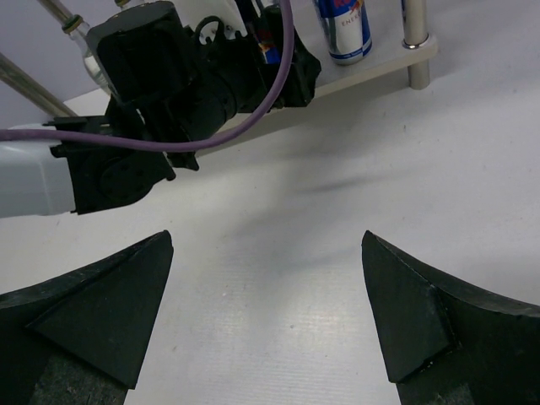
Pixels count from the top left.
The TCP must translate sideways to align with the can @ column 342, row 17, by 7.3 centimetres to the right.
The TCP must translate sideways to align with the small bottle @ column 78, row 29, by 23.2 centimetres to the left.
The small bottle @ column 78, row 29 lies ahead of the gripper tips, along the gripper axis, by 31.9 centimetres.
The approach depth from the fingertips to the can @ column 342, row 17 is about 29.5 centimetres.
